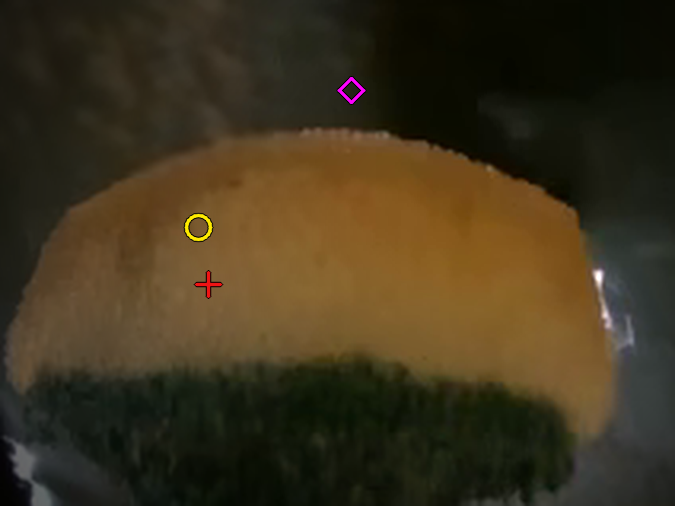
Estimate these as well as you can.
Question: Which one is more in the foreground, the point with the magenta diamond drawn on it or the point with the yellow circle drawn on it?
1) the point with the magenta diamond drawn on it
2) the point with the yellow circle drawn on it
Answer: 2)

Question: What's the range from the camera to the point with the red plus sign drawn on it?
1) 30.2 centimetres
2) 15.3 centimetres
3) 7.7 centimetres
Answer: 3)

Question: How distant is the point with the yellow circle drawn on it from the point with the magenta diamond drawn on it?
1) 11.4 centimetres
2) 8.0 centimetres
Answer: 2)

